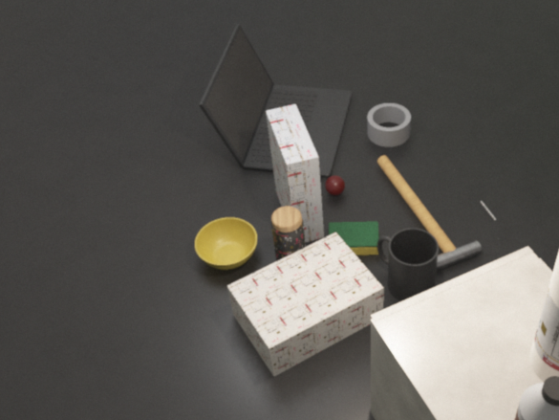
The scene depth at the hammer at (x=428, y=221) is 5 ft.
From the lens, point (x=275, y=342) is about 4 ft away.
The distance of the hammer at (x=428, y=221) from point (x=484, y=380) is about 2 ft.
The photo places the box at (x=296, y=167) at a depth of 5 ft.
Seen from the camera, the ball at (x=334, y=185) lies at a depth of 5 ft.
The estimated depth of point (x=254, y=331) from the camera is 4 ft.
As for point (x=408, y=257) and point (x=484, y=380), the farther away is point (x=408, y=257).
